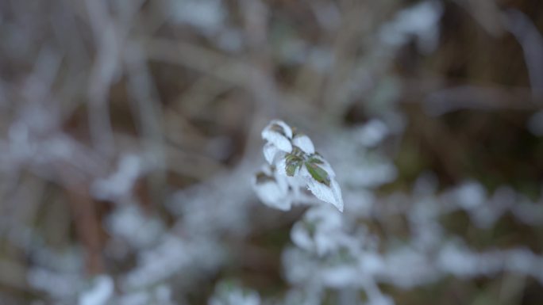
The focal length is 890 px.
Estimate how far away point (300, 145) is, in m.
0.318
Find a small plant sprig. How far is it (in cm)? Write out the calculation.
Pixel: (293, 169)
Edge pixels: (262, 131), (340, 211)
Size in the image = sqrt((340 - 262)^2 + (211 - 131)^2) = 112 px
True size: about 4.0 cm
Distance = focal length * true size / size in the image = 890 * 4.0 / 112 = 31.8 cm
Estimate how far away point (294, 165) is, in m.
0.306
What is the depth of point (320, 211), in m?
0.395
